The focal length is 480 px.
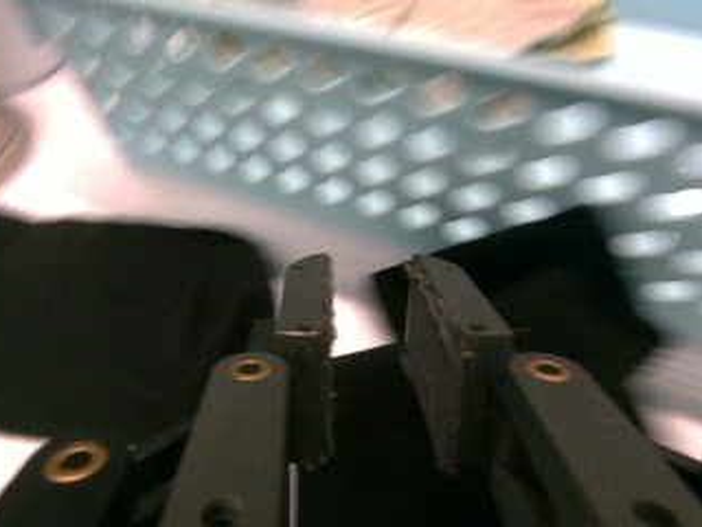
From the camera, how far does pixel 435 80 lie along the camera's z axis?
11.1 centimetres

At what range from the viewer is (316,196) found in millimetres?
165

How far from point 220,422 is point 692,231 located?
11.9 cm

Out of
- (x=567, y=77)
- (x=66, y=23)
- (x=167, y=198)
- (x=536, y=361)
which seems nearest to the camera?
(x=536, y=361)

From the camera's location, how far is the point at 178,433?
0.205 ft

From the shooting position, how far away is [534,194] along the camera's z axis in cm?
12.8

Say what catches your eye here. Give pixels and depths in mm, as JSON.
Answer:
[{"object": "blue basket", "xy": [523, 141], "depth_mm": 116}]

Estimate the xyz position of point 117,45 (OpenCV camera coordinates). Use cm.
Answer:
(-7.2, -6.7, 14.2)

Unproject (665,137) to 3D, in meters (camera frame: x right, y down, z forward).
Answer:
(0.066, -0.026, 0.102)

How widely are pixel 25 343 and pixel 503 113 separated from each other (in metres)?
0.15

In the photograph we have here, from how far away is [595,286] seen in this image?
119mm

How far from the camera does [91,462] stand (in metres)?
0.06

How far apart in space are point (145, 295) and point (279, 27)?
0.311 feet

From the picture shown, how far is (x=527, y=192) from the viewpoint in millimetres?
129

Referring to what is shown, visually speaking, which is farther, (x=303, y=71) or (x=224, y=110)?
(x=224, y=110)

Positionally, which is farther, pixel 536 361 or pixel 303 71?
pixel 303 71

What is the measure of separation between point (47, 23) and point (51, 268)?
0.263 ft

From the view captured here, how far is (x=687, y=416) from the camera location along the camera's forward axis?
13.9cm
